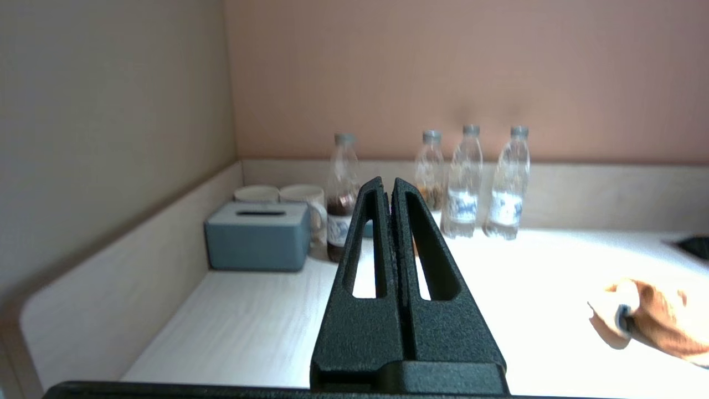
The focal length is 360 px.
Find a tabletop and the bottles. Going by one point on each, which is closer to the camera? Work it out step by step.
Tabletop: pixel (260, 327), depth: about 48.9 cm
Bottles: pixel (471, 182), depth: about 72.1 cm
Compare the depths: 48.9 < 72.1
Answer: tabletop
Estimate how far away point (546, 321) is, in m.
0.501
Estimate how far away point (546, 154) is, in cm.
76.5
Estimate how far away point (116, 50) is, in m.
0.404
